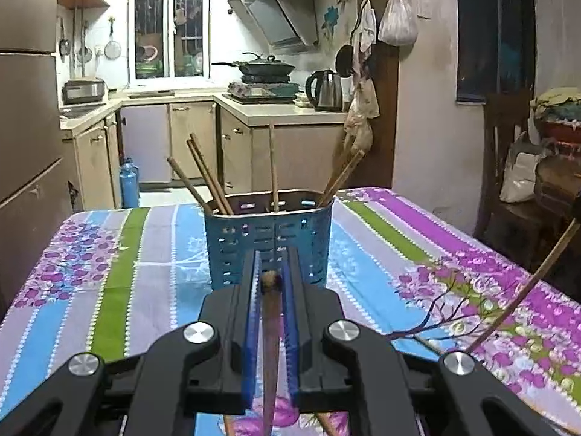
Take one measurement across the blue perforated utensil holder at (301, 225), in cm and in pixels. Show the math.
True size ≈ 14.3 cm
Edge pixels: (207, 241), (329, 236)
Apparent size = √((329 - 207)² + (241 - 236)²) = 122 px
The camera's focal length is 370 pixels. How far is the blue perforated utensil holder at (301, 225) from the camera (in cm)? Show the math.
Depth = focal length · true size / apparent size = 370 · 14.3 / 122 = 43.4 cm
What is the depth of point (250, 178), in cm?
177.6
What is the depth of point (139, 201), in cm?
282.4
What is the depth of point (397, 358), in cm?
6.8
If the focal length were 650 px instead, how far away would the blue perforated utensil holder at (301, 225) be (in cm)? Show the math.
Depth = focal length · true size / apparent size = 650 · 14.3 / 122 = 76.2 cm
